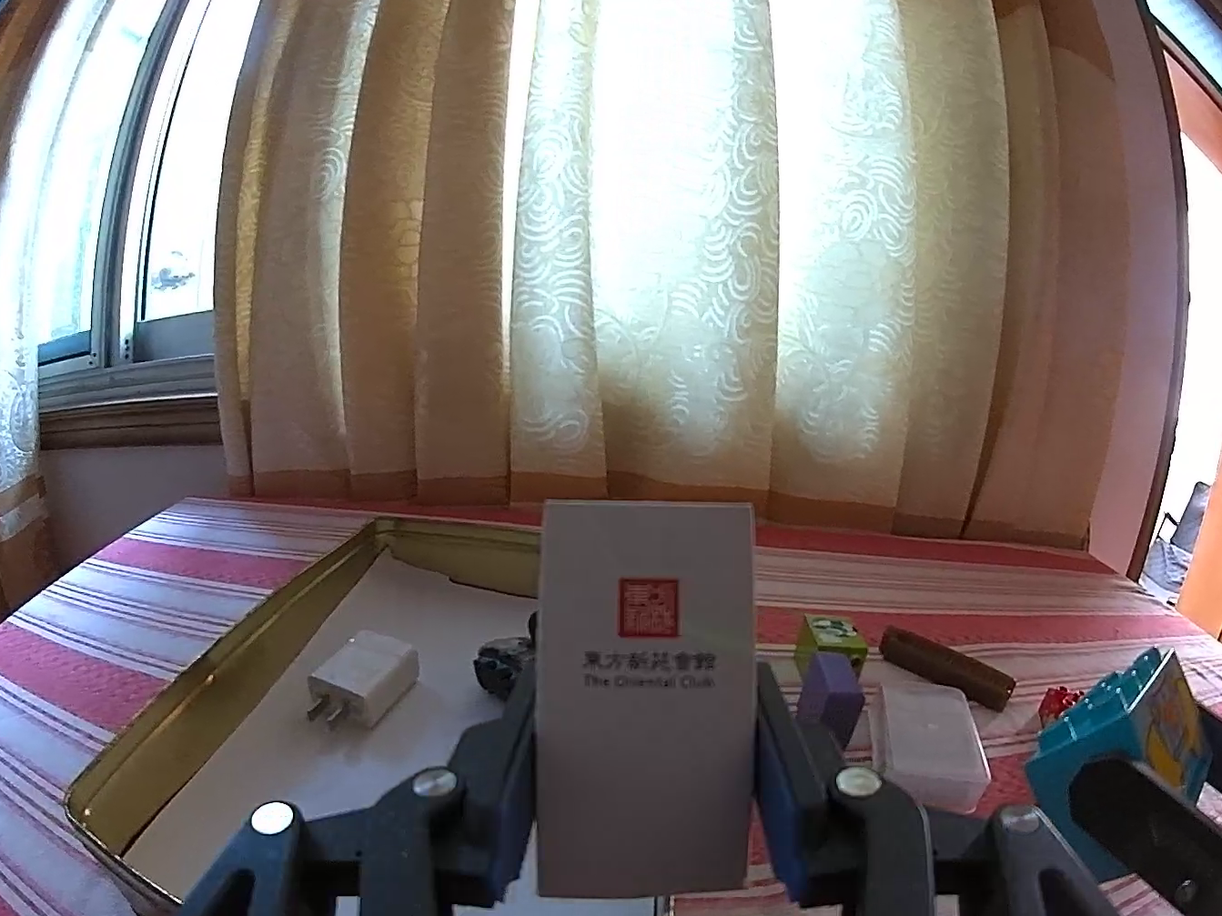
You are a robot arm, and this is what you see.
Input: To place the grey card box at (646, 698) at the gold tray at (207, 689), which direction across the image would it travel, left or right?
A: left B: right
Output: A
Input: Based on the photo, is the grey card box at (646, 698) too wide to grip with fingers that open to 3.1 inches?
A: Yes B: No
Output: B
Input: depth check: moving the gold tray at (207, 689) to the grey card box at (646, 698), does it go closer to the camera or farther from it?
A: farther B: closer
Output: B
